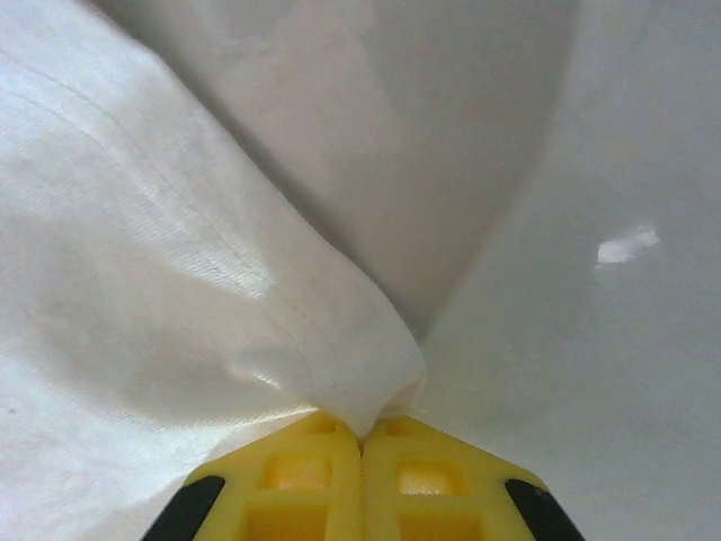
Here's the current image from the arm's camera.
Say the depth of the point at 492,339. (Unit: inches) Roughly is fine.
3 in
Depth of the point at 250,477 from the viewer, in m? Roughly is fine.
0.06 m
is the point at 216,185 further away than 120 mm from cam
no
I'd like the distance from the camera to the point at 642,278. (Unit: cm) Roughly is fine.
7 cm
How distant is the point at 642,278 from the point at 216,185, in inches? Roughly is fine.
3 in
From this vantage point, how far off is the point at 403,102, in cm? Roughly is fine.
6 cm
